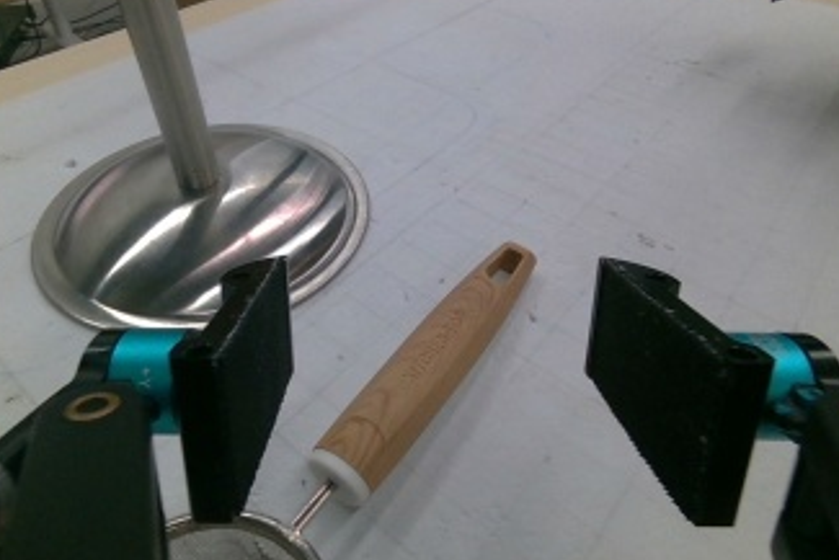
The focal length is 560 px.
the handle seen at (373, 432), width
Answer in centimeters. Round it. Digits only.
2

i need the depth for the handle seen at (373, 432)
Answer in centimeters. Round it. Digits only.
16

